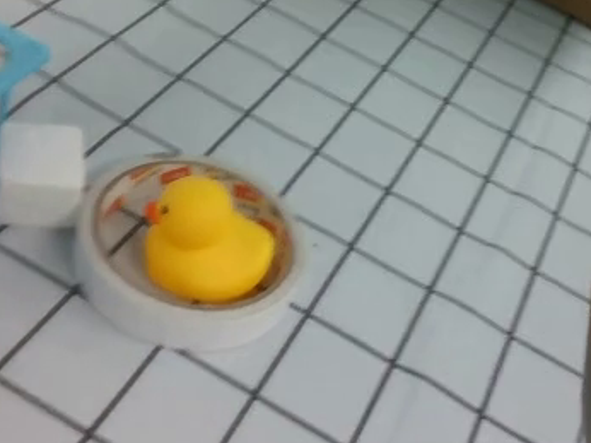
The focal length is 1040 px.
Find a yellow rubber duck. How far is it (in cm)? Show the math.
Position in the image: (209, 255)
Opposite edges: (156, 202), (246, 293)
Size in the image = sqrt((246 - 156)^2 + (293 - 202)^2) = 128 px
Real size ≈ 5.0 cm
Depth = focal length * real size / size in the image = 1040 * 5.0 / 128 = 40.6 cm
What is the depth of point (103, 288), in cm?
39.1
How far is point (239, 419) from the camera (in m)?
0.38
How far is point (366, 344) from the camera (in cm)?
42.3
